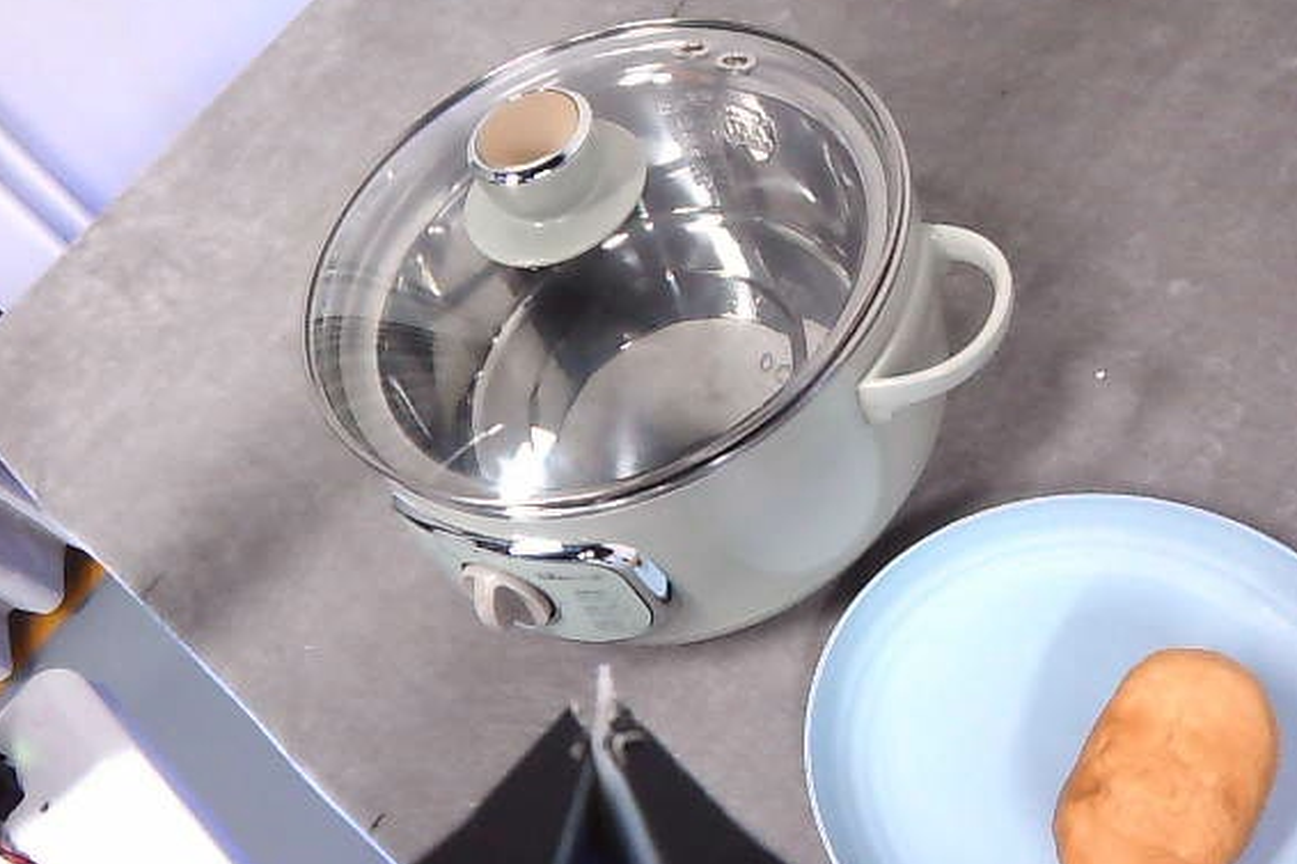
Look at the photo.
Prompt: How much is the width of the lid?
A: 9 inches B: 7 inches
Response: A

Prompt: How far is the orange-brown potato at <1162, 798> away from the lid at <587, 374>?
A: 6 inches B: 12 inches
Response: B

